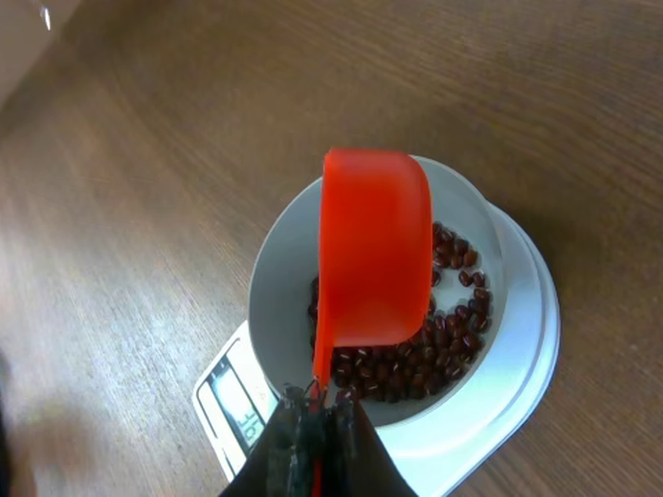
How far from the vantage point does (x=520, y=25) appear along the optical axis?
301 millimetres

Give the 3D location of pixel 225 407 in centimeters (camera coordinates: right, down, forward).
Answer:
(-6.8, 10.3, 28.9)

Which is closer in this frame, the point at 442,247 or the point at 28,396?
the point at 442,247

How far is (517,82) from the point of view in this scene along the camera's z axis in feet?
0.94

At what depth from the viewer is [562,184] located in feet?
0.82

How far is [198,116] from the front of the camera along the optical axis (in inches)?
17.88

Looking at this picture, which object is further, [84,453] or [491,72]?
[84,453]

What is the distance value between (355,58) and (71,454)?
1.344 feet

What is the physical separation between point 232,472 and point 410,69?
303mm

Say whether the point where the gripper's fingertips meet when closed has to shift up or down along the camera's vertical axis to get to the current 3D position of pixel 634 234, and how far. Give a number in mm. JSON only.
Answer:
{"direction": "up", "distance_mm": 42}

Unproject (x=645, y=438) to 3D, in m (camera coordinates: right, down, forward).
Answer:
(0.136, 0.082, 0.193)

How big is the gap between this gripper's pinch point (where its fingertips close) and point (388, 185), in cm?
5.5

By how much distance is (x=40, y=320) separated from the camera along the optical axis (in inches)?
18.59

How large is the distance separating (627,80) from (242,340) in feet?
0.91

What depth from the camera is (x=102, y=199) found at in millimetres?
493

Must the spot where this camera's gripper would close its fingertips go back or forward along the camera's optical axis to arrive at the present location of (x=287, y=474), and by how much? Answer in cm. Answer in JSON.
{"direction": "back", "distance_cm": 3.5}

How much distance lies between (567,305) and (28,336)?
0.51m

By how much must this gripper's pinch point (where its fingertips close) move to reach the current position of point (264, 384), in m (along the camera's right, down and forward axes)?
(-0.040, 0.049, 0.180)

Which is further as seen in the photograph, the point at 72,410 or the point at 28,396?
the point at 28,396

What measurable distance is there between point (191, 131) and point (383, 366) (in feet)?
1.12

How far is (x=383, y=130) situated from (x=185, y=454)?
27.1 centimetres

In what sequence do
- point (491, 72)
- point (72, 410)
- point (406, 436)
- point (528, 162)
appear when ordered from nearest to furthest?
point (406, 436), point (528, 162), point (491, 72), point (72, 410)

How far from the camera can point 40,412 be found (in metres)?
0.42

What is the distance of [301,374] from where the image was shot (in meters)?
0.21

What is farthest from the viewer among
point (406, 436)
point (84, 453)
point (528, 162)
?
point (84, 453)

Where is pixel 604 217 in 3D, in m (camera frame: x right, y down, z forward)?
(0.142, -0.016, 0.233)

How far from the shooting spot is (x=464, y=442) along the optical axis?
196 mm
